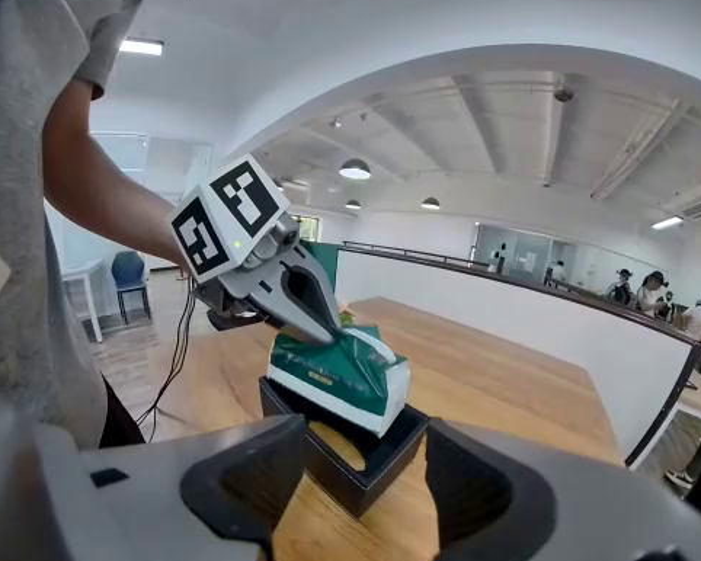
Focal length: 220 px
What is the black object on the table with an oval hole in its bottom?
An open black box
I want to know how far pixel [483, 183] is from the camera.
approx. 203.0 inches
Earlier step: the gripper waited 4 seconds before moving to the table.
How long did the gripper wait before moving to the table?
The gripper waited 4 seconds before moving to the table.
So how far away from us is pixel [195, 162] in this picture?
approx. 116.6 inches
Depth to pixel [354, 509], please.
approx. 6.4 inches
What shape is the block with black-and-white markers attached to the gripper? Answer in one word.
Cube
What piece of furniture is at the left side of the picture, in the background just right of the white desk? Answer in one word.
Chair
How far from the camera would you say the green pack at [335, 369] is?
approx. 8.4 inches
